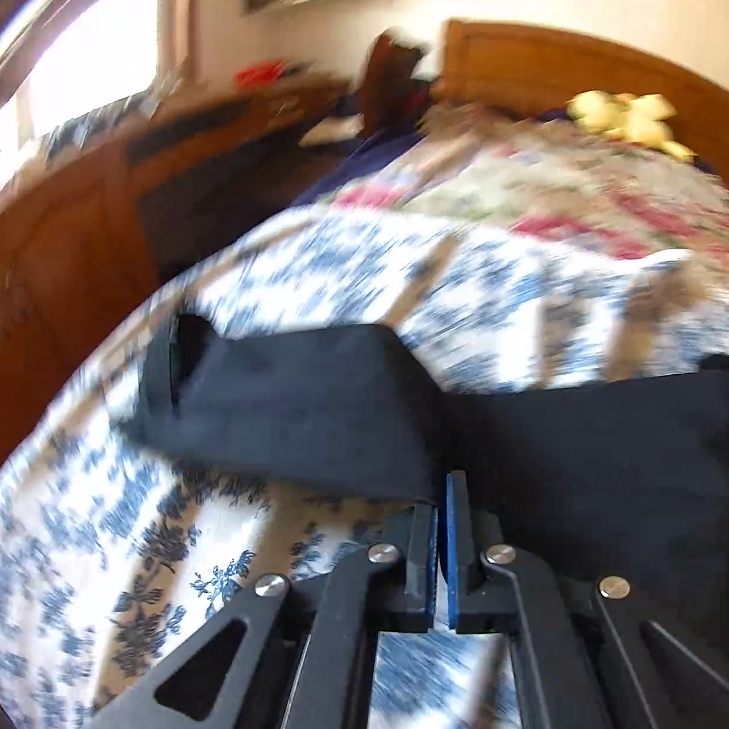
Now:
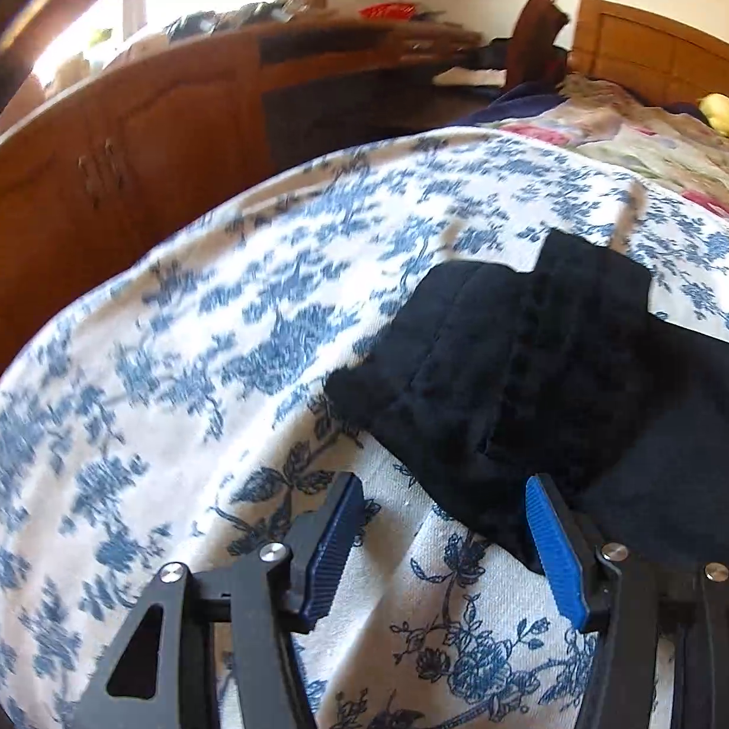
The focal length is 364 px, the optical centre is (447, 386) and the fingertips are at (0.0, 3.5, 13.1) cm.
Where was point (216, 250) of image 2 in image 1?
[88, 410]
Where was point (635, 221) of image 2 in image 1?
[420, 298]
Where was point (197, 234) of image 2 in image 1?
[75, 397]
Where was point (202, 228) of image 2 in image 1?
[78, 389]
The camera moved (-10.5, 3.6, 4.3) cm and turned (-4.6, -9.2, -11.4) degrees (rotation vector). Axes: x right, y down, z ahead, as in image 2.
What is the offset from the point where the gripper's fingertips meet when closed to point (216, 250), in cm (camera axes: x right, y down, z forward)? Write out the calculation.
Match in image 1: (88, 410)
Lens distortion: too large to triangulate
Depth ≈ 17.2 cm
Right of the camera ≈ -13.6 cm
Down from the camera ≈ -8.0 cm
Offset = (right, down, depth) − fingertips = (-13.6, -8.0, 17.2) − (0.0, 3.5, 13.1) = (-13.6, -11.5, 4.1) cm
Between the fingers? no
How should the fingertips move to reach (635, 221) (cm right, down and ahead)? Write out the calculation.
Match in image 1: (420, 298)
Lens distortion: too large to triangulate
Depth ≈ 22.4 cm
Right of the camera ≈ 13.9 cm
Down from the camera ≈ -12.2 cm
Offset = (right, down, depth) − fingertips = (13.9, -12.2, 22.4) − (0.0, 3.5, 13.1) = (13.9, -15.7, 9.3) cm
Between the fingers? no
